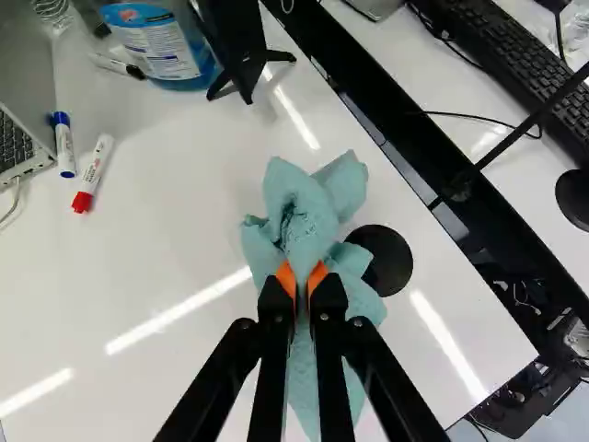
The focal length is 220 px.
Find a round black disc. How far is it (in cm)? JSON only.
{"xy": [386, 259], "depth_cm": 27.3}
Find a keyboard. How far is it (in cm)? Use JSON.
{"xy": [514, 64], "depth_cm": 30.0}
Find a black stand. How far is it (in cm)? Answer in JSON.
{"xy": [242, 45], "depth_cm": 23.8}
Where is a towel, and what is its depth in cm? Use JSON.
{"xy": [309, 226], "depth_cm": 15.3}
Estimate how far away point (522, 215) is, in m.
0.279
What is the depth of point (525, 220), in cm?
27.7
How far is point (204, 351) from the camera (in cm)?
25.7
